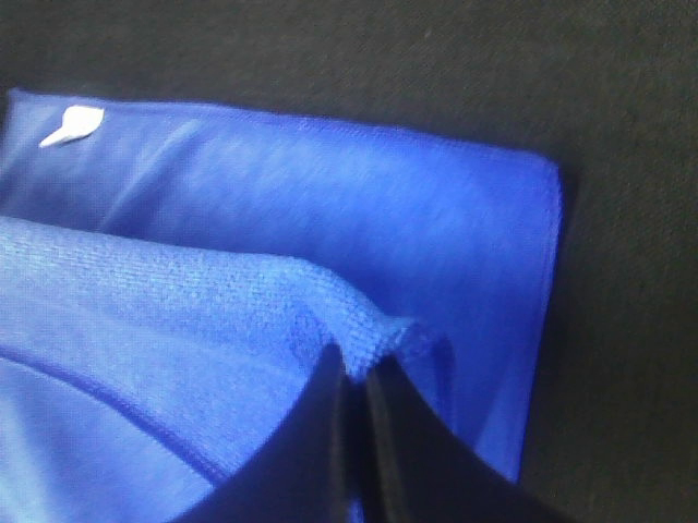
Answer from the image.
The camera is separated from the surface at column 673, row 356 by 7.1 inches.
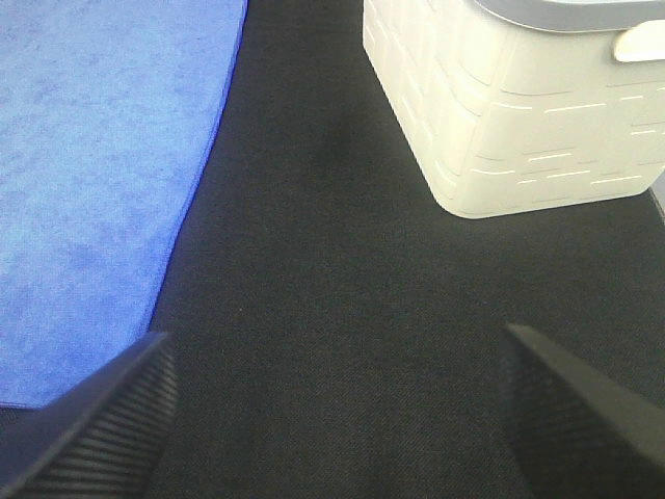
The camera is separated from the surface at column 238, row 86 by 22.7 inches.
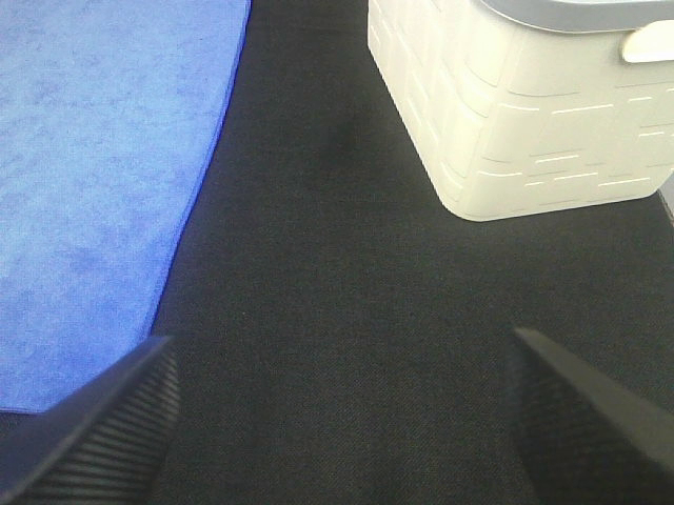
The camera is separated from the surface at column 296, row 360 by 15.1 inches.
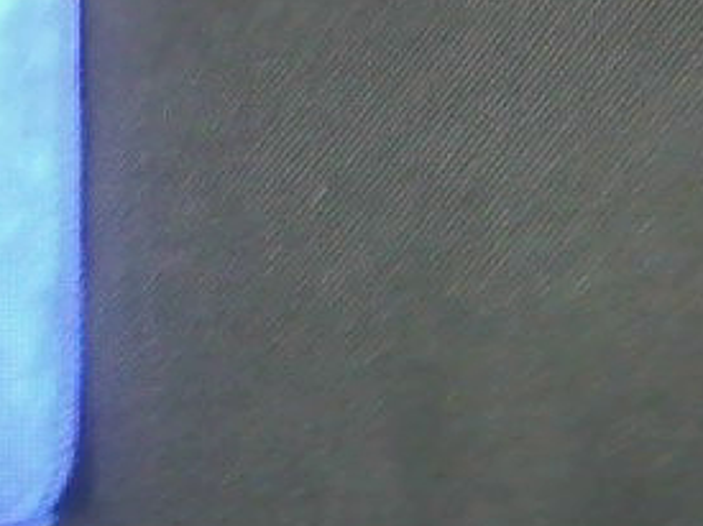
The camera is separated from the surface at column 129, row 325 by 13.2 inches.
